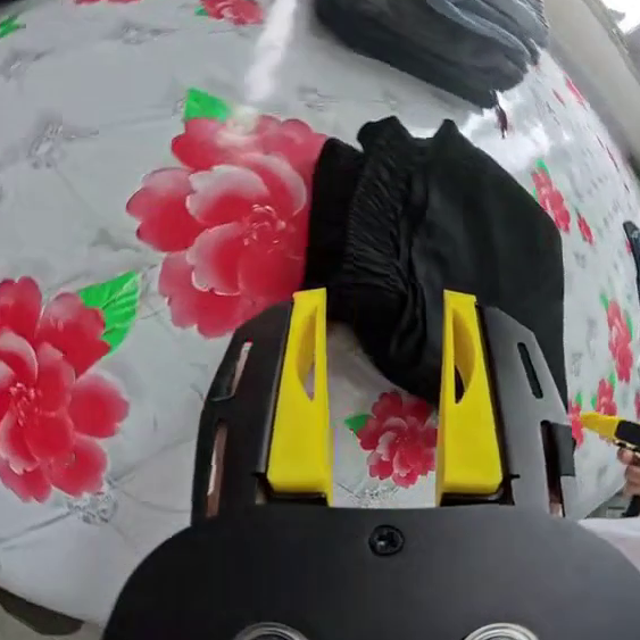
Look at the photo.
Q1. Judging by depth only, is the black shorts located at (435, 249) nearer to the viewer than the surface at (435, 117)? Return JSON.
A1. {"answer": true}

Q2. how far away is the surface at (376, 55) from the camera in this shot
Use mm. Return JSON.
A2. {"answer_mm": 325}

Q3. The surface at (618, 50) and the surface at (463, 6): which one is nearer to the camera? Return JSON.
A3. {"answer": "surface at (463, 6)"}

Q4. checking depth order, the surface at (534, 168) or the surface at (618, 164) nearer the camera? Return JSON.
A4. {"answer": "surface at (534, 168)"}

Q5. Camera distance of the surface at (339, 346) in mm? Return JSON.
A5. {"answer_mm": 240}

